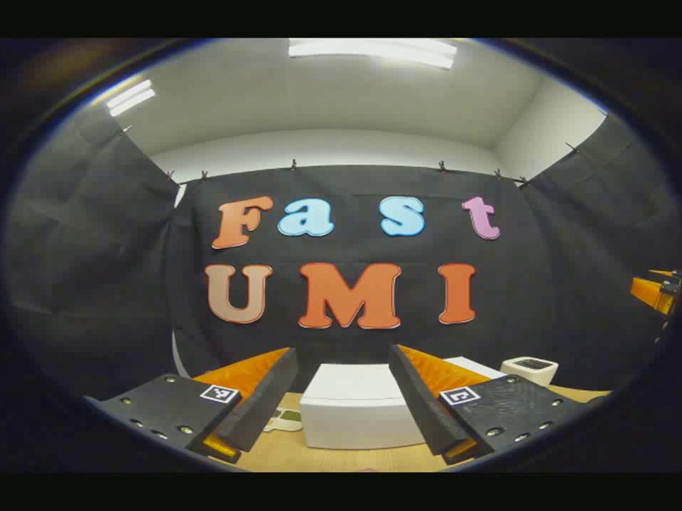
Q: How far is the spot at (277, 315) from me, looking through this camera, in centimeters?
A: approximately 69.7 cm
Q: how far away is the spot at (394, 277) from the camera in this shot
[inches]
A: approximately 27.2 in
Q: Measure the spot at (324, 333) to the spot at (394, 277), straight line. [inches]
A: approximately 11.8 in
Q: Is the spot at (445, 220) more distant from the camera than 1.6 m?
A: nope
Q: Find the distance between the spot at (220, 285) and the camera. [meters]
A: approximately 0.709 m
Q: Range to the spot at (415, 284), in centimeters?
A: approximately 69.2 cm
